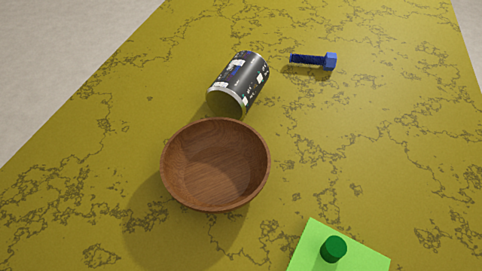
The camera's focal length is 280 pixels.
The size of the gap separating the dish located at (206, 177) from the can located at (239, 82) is 0.9 inches.
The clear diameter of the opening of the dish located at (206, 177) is 5.5 inches.
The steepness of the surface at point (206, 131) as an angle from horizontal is 63 deg.
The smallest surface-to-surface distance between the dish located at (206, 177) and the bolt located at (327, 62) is 8.4 inches.
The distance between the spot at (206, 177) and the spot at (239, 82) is 6.0 inches.
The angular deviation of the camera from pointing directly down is 38 deg.
